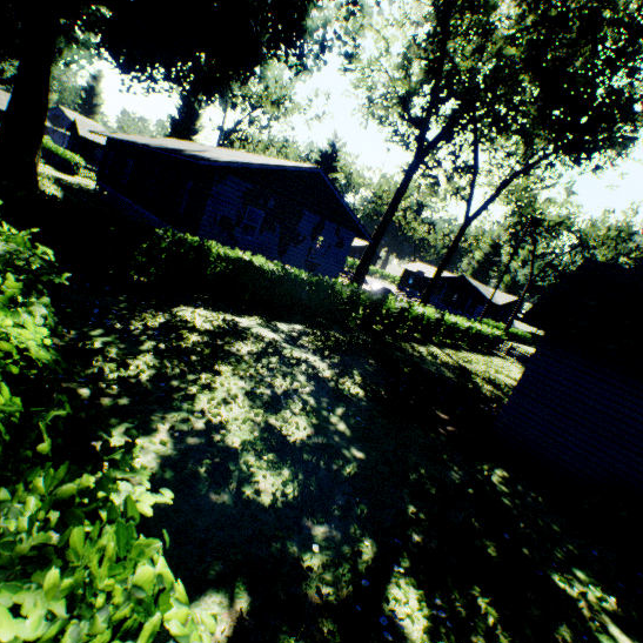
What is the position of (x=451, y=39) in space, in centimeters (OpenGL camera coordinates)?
(759, 1651, -2237)

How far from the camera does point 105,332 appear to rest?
7435 millimetres

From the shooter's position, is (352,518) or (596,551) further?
(596,551)

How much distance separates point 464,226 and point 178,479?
1017 inches

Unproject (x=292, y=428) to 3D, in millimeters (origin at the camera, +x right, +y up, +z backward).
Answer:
(-545, -1941, -6797)

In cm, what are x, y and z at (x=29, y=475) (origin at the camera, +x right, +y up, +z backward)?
(-88, -46, -109)

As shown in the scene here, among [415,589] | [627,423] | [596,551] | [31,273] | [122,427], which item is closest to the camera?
[31,273]

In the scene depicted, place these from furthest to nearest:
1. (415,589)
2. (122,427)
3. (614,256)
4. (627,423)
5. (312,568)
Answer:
(614,256), (627,423), (122,427), (415,589), (312,568)

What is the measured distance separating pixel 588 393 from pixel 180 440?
9.47 m

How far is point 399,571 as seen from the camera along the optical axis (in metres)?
4.58

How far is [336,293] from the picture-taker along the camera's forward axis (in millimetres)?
17201

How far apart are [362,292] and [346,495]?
43.7 feet

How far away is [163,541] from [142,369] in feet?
11.5

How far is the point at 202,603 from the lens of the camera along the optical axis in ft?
10.7

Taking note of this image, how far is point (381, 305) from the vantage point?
19.8 metres

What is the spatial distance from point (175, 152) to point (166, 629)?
18.9 m

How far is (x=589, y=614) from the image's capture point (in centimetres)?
529

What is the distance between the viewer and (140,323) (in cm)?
843

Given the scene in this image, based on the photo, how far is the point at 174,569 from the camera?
136 inches

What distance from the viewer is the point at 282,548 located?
419cm

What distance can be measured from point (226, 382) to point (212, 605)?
4.48 meters

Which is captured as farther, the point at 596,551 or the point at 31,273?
the point at 596,551

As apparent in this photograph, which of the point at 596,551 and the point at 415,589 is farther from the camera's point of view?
the point at 596,551
